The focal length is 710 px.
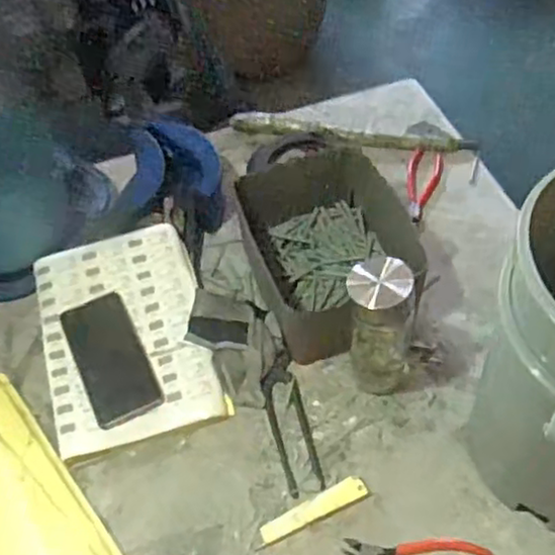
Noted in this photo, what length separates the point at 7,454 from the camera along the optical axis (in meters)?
0.79

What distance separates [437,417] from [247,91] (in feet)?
4.61

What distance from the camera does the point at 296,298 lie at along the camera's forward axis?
92.2 cm

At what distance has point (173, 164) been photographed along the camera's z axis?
3.421ft

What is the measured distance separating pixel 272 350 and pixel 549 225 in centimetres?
34.9

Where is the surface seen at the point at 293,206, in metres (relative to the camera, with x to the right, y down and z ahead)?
(0.023, -0.099, 0.993)

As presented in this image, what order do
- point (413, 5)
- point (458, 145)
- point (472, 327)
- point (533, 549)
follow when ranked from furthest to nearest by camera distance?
point (413, 5) > point (458, 145) > point (472, 327) > point (533, 549)

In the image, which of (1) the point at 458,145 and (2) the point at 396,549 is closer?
(2) the point at 396,549

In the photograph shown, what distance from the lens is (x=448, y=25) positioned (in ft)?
8.34

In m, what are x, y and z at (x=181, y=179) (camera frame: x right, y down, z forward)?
(-0.138, -0.142, 1.041)

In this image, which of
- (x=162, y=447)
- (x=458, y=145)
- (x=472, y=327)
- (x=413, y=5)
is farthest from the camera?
(x=413, y=5)

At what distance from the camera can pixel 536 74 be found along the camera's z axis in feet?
8.06

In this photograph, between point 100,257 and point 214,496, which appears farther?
point 100,257

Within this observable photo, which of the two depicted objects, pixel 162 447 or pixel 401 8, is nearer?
pixel 162 447

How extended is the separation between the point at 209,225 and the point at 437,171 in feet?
1.16

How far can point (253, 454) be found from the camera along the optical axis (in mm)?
805

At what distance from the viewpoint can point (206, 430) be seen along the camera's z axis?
0.83m

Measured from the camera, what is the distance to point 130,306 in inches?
35.52

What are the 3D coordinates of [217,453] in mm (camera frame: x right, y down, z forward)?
(-67, 198, 811)

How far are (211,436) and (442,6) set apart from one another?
2197 millimetres

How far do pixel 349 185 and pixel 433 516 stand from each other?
1.443ft

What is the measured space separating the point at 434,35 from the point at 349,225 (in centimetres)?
182.9

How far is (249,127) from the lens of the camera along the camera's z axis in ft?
3.76
